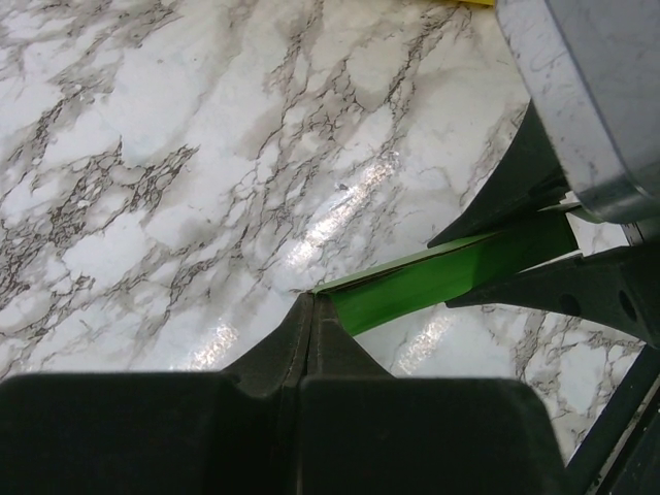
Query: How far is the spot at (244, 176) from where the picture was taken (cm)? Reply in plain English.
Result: The depth of the spot at (244, 176) is 31.5 cm.
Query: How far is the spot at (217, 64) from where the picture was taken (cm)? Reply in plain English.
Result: The depth of the spot at (217, 64) is 33.1 cm.
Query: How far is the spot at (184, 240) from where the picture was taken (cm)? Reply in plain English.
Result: The depth of the spot at (184, 240) is 29.8 cm.
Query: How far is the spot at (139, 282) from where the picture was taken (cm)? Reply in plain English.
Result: The depth of the spot at (139, 282) is 28.8 cm.
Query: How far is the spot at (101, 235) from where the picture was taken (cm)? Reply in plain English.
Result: The depth of the spot at (101, 235) is 29.0 cm.
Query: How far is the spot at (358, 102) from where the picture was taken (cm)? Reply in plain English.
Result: The depth of the spot at (358, 102) is 34.4 cm.
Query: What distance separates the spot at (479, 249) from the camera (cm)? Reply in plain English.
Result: The spot at (479, 249) sits 17.2 cm from the camera.
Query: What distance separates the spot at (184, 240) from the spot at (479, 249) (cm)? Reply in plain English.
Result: Measured point to point, the spot at (184, 240) and the spot at (479, 249) are 21.4 cm apart.
